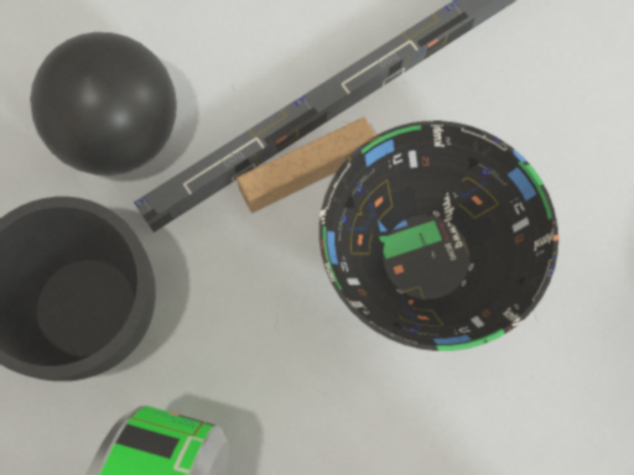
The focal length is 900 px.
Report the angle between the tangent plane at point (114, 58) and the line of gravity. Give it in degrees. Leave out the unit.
66
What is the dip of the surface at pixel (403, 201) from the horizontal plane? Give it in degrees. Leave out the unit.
52
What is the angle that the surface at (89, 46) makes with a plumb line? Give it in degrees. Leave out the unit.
62
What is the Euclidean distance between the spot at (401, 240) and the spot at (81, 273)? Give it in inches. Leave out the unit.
5
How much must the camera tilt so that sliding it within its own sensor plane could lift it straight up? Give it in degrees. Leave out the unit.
75
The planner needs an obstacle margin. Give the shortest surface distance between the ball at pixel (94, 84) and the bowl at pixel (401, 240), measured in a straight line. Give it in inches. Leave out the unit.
3
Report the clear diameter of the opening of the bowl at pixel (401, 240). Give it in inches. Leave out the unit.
3
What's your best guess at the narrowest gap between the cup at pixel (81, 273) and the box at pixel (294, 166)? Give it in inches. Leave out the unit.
2
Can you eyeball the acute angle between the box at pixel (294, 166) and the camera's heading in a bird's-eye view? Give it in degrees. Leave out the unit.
63
